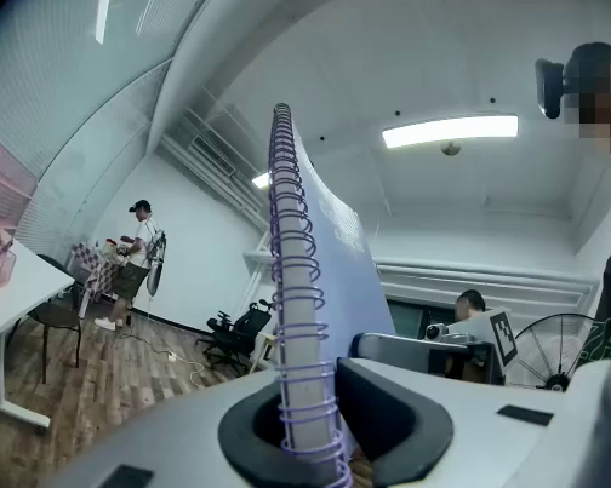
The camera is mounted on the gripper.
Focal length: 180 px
Of the two, the spot at (266,237) and the spot at (344,128), the one nearest the camera is the spot at (344,128).
Measured in 3D, the distance from the spot at (344,128) to the spot at (184,184) is 296cm.
The distance from the camera to the spot at (367,135) is 213cm.
